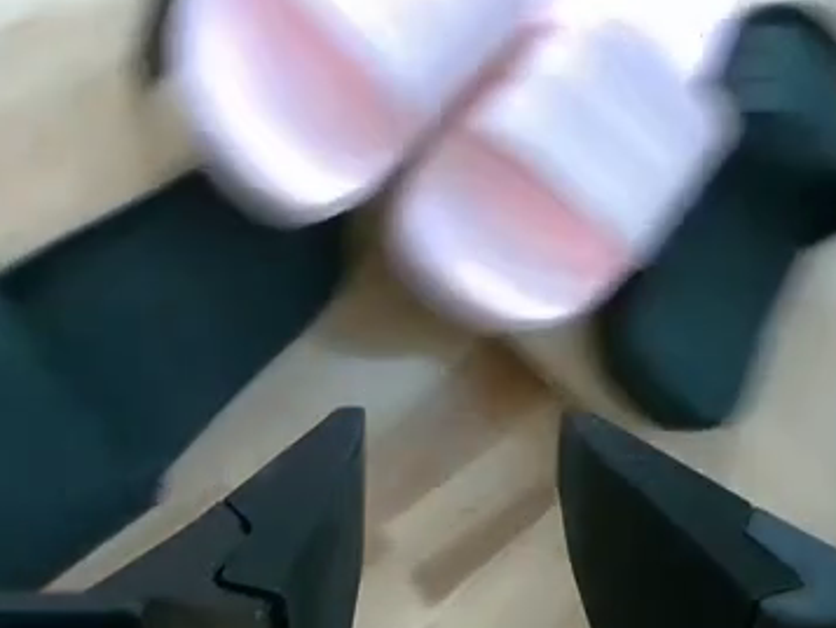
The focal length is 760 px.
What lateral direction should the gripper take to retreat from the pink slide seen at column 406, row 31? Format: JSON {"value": "right"}
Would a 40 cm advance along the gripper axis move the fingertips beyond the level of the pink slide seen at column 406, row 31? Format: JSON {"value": true}
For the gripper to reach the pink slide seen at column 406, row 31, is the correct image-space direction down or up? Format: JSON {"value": "up"}
